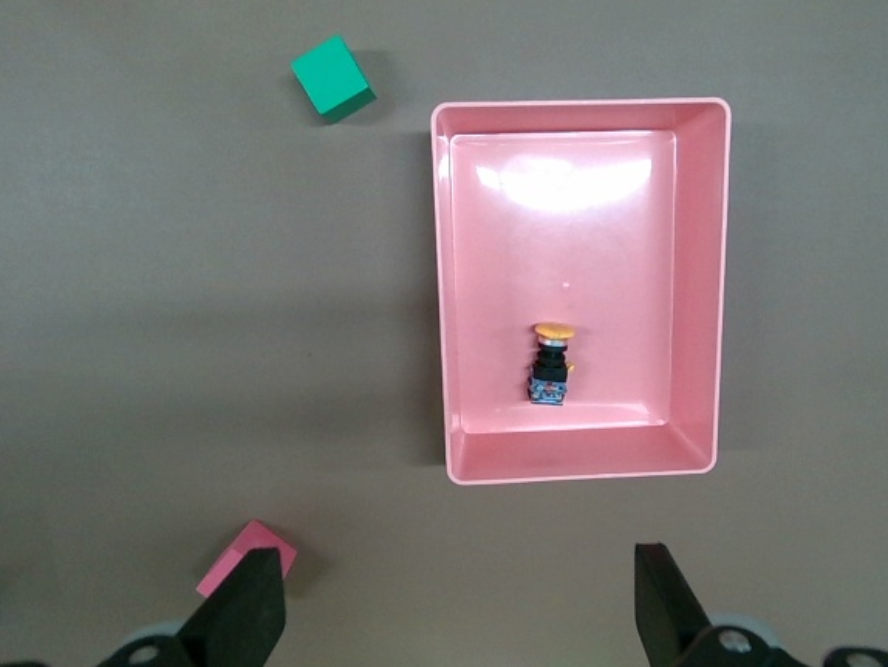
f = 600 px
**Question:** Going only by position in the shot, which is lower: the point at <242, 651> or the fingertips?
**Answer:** the point at <242, 651>

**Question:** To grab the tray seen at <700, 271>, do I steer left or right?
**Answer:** right

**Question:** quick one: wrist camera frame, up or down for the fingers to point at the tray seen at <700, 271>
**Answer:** up

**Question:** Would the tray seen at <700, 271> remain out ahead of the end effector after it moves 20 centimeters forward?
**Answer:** yep

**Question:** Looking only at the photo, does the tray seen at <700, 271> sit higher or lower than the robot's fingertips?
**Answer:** higher

